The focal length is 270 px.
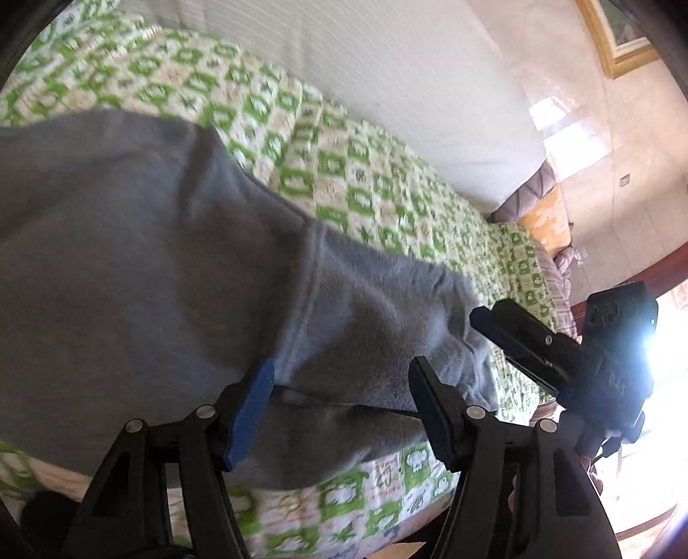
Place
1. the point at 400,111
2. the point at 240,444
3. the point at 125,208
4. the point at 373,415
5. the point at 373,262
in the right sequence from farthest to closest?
the point at 400,111, the point at 373,262, the point at 373,415, the point at 125,208, the point at 240,444

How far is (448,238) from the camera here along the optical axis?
39.5cm

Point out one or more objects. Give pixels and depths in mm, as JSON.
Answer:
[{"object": "green-and-white checked bedspread", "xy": [365, 180], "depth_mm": 307}]

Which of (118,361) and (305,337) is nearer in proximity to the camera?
(118,361)

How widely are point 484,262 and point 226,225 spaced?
20.01 inches

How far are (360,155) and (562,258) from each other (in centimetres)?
134.1

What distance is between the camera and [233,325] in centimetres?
14.6

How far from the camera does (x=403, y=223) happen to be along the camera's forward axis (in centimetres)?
32.3

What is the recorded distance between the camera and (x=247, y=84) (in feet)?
0.74

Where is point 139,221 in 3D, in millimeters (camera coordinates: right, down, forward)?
(-115, -39, 115)

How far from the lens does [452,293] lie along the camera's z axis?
9.95 inches

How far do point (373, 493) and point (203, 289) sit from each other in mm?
180

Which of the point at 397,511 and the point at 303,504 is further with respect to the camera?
the point at 397,511

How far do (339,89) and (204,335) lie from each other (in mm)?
454

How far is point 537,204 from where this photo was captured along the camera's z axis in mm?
718

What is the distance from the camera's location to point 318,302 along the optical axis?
0.513ft

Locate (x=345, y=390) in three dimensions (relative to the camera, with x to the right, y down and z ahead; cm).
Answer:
(0.3, 6.0, 15.1)

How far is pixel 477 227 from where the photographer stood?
559 millimetres
